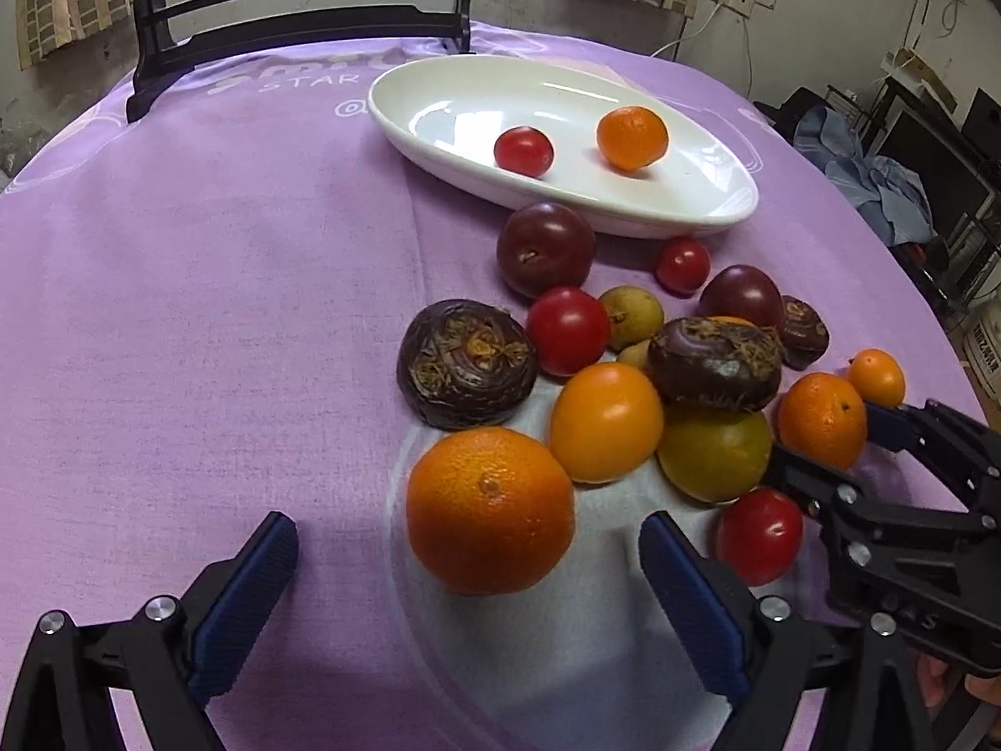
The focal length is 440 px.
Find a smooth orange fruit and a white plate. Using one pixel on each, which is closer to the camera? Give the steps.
Smooth orange fruit: pixel (491, 521), depth ≈ 9.5 cm
White plate: pixel (444, 109), depth ≈ 25.9 cm
Comparison: 9.5 < 25.9
Answer: smooth orange fruit
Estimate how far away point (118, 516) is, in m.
0.11
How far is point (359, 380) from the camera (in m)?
0.15
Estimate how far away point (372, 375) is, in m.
0.15
